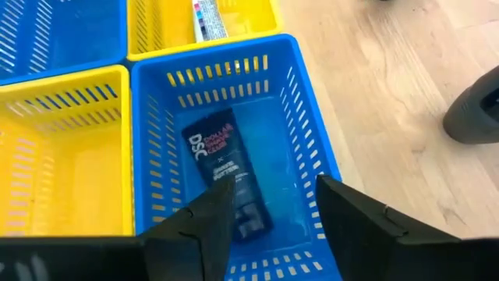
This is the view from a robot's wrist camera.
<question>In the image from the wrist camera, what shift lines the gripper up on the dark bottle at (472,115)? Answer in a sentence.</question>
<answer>Translate 0.140 m right and 0.012 m up.</answer>
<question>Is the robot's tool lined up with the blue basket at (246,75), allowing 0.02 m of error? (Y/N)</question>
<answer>N</answer>
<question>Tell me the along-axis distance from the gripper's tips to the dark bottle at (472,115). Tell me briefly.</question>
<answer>0.070 m forward.</answer>
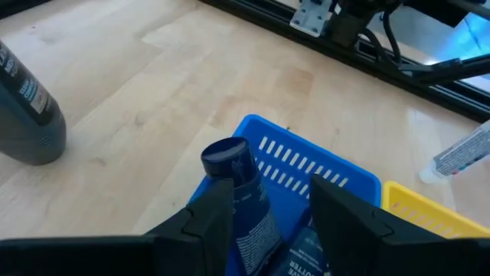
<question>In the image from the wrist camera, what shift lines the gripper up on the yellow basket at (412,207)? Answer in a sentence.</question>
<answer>Translate 0.113 m right and 0.054 m down.</answer>
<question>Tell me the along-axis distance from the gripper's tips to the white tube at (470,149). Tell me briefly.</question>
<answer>0.115 m forward.</answer>
